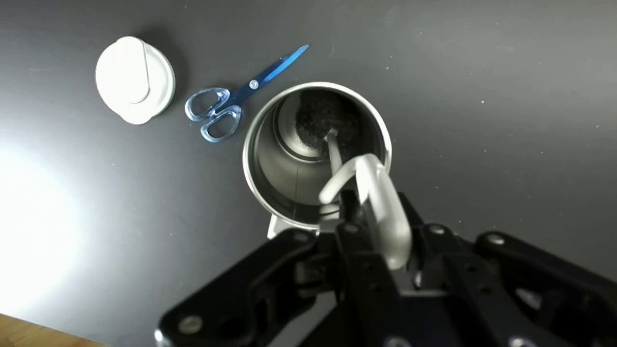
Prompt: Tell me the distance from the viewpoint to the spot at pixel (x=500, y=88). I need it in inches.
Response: 16.5 in

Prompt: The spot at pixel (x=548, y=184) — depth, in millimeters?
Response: 448 mm

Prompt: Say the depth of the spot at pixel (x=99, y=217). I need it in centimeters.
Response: 46.0 cm

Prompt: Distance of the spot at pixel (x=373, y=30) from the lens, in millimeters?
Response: 404 mm

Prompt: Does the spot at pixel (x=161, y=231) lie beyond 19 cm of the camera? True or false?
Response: true

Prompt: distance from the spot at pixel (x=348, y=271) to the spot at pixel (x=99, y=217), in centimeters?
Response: 46.3 cm

